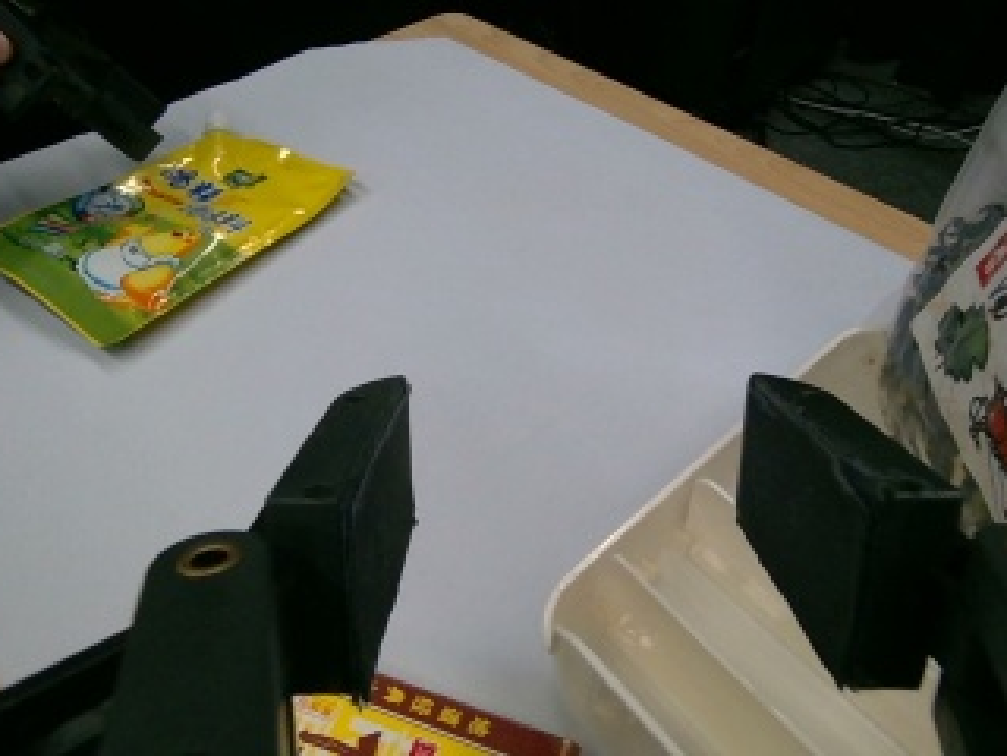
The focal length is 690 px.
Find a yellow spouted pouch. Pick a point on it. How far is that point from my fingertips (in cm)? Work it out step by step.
Where the fingertips would meet: at (572, 418), depth ≈ 11.2 cm
Yellow spouted pouch: at (114, 253), depth ≈ 41.2 cm
Forward = object depth - fingertip depth = 41.2 - 11.2 = 30.0 cm
Right of the fingertips ≈ -25.3 cm
Down from the fingertips ≈ -8.2 cm
Total distance = √(forward² + right² + down²) = √(30.0² + (-25.3)² + (-8.2)²) = 40.1 cm
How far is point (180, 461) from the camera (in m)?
0.340
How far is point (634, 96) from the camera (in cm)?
61.2
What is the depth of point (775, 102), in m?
1.859
